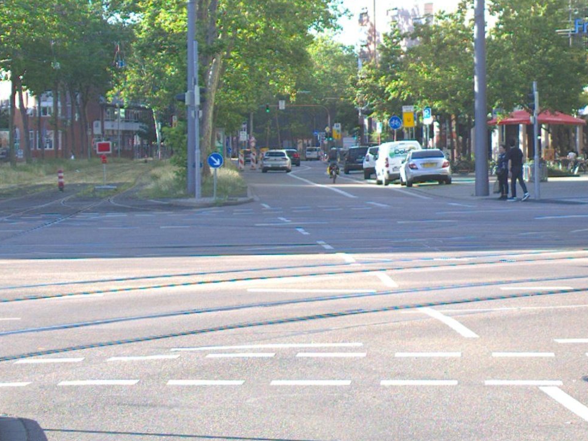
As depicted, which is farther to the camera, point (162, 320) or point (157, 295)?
point (157, 295)

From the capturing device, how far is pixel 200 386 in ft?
44.8

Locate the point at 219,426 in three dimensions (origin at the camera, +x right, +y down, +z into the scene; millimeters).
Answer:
(-414, 1145, 11660)

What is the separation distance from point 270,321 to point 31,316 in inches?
93.4

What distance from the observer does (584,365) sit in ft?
48.7

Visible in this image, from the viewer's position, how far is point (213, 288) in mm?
23138

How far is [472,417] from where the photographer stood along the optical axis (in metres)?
12.1

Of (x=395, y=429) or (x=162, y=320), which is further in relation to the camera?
(x=162, y=320)

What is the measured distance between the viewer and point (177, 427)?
1158 centimetres

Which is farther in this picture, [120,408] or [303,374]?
[303,374]

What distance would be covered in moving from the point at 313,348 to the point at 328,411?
395 centimetres

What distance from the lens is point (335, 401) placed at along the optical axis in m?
12.7

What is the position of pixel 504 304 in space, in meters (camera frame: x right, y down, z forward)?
(2.09, 0.83, 20.57)

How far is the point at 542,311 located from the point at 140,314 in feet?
12.6

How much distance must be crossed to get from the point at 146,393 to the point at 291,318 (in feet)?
19.9

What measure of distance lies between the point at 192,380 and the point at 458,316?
18.0ft

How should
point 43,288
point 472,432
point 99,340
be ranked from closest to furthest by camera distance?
point 472,432 → point 99,340 → point 43,288

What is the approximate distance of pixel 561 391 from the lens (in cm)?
1323

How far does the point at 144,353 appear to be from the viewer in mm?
16142

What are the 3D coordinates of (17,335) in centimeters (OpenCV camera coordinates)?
(-237, 98, 1796)

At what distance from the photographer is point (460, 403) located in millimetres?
12674

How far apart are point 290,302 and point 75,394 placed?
8.14 meters

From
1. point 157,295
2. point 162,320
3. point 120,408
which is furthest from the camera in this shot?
point 157,295
